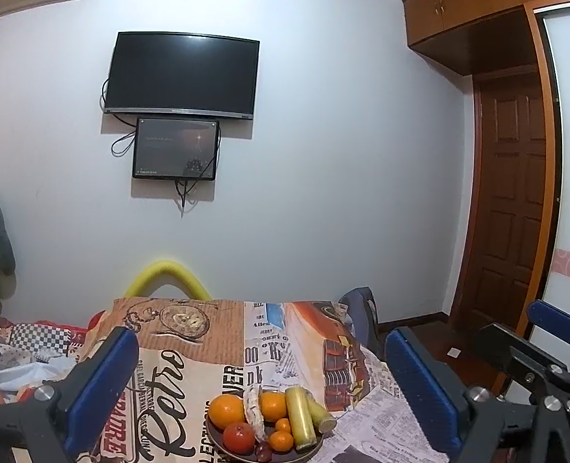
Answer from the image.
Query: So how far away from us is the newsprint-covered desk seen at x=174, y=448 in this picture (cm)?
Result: Maybe 34.5cm.
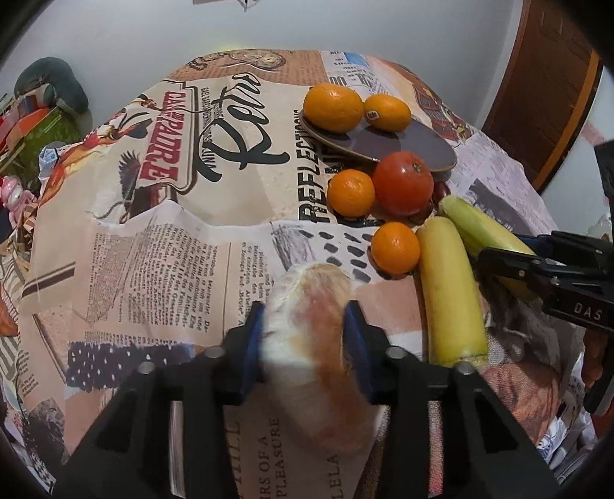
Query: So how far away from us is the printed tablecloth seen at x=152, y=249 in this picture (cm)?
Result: Maybe 12.8cm.
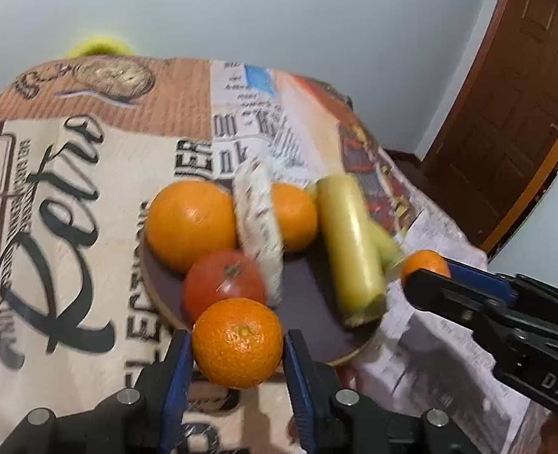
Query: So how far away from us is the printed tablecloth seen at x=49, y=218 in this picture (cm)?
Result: Maybe 19.0cm.
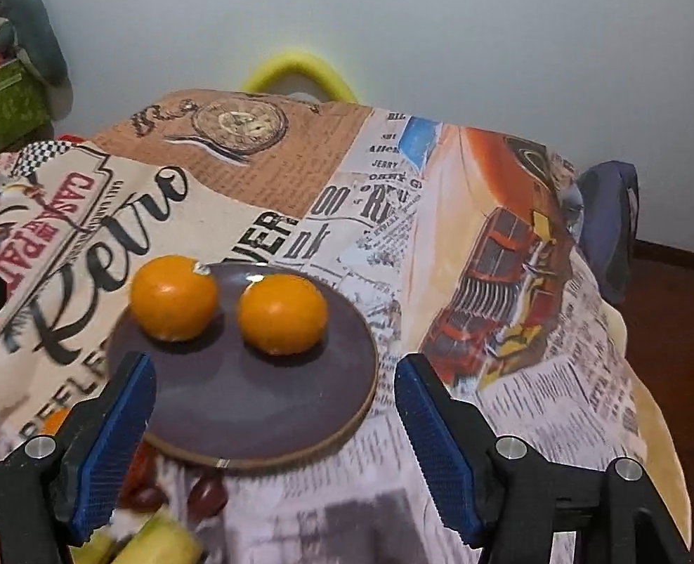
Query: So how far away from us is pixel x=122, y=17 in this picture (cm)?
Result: Maybe 111.3cm.
